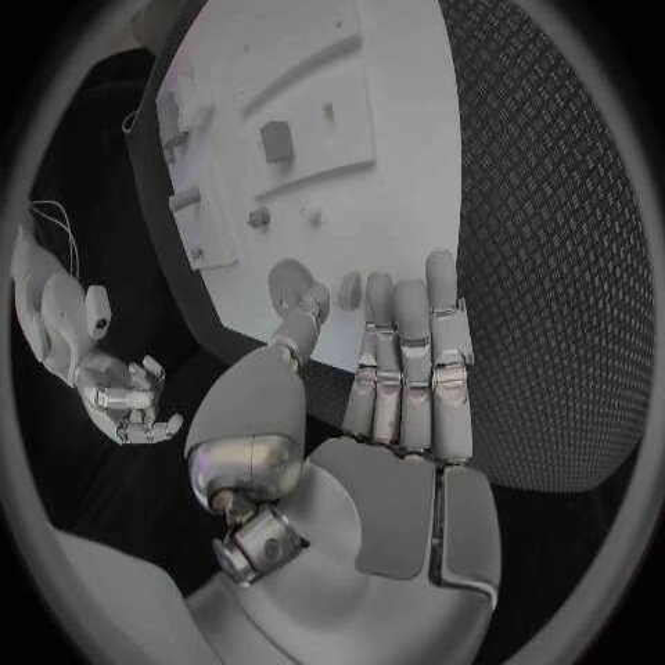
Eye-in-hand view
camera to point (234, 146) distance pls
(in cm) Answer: 13.2 centimeters.
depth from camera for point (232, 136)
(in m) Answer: 0.126 meters.
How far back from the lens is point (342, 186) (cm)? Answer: 11.8 centimeters.
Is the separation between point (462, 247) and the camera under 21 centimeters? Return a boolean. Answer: True
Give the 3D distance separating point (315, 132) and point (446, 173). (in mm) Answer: 87 millimeters.
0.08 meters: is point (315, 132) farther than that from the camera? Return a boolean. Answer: True
